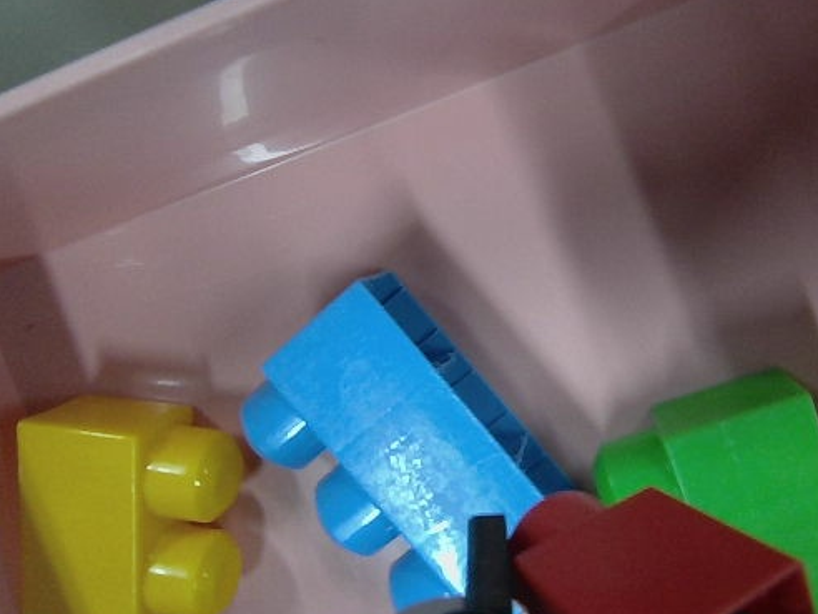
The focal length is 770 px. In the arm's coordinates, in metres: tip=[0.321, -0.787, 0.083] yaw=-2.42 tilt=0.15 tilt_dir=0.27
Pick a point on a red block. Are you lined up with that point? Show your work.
Red block: at (660, 568)
Spot straight below the gripper: (537, 564)
Offset right in the picture ≈ 0.023 m
Offset up in the picture ≈ 0.013 m
Picture right, in the arm's axes = (cos(yaw), sin(yaw)) = (cos(-2.42), sin(-2.42)) = (-0.751, -0.661)
Picture up, in the arm's axes = (-sin(yaw), cos(yaw)) = (0.661, -0.751)
Move = offset right × picture right + offset up × picture up = 0.023 × (-0.751, -0.661) + 0.013 × (0.661, -0.751) = (-0.009, -0.025) m
New position = tip + move = (0.321, -0.787) + (-0.009, -0.025) = (0.312, -0.812) m
Length of the move = √((-0.009)² + (-0.025)²) = 0.027 m
Lined up (within 0.02 m)? 0.027 ≥ 0.02, so no
